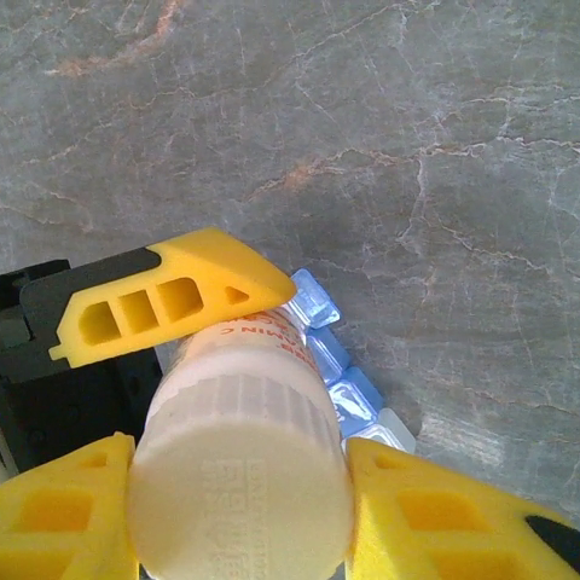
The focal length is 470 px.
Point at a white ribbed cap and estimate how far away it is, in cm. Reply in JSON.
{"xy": [241, 494], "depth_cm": 7.5}
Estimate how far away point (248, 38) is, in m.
0.238
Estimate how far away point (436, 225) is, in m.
0.222
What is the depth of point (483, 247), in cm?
21.5
